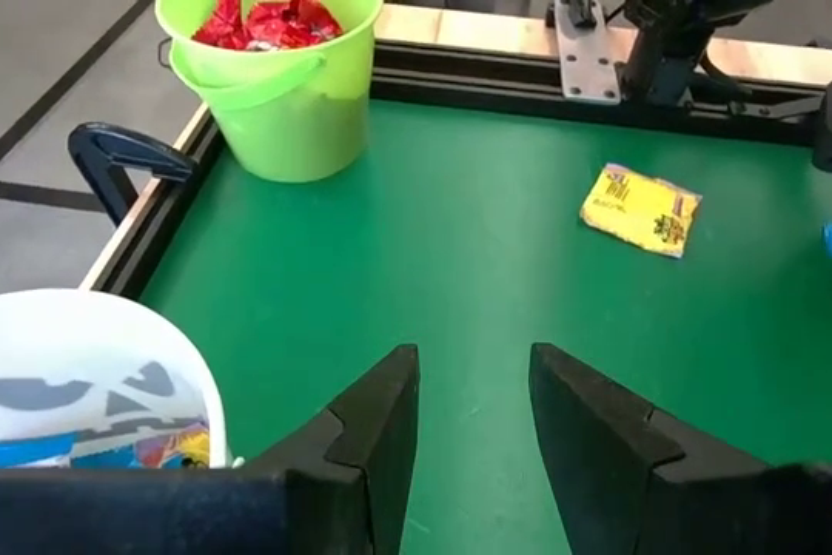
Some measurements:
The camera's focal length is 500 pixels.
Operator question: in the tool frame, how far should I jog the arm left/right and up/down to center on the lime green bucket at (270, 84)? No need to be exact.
11cm to the left, 7cm up
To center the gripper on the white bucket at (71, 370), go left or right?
Left
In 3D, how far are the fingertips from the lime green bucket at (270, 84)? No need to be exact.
26cm
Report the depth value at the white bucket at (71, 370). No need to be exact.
21cm
